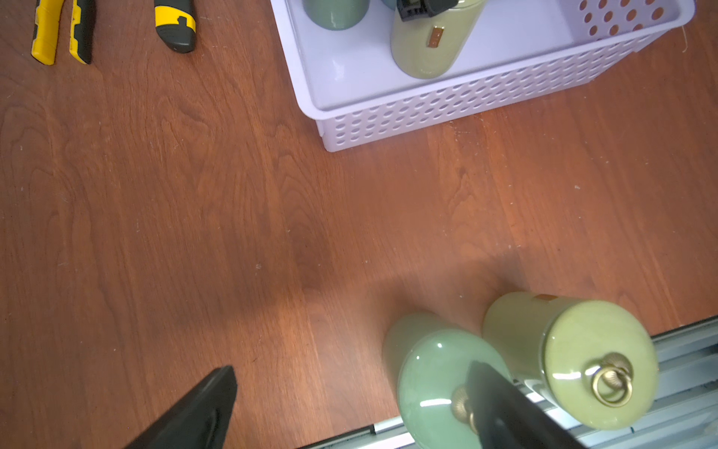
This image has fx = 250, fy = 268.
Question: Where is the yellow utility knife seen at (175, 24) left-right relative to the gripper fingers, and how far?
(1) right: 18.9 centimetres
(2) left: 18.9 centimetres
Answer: 2

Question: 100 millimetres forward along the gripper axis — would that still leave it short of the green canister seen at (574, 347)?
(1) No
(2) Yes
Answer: 1

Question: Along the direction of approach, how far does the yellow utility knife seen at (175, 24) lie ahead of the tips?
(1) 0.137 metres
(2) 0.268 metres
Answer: 2

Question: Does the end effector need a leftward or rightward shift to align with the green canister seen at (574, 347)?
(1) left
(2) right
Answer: 2

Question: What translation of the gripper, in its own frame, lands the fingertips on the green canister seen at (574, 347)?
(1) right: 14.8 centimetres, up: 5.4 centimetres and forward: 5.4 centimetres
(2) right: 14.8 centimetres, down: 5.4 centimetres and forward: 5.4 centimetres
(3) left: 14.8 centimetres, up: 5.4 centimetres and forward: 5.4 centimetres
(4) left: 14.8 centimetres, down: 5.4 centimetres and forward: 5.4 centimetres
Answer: 2

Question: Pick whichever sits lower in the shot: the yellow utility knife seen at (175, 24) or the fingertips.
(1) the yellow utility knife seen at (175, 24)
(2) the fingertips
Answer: 2

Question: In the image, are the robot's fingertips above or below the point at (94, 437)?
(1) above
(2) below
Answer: 1

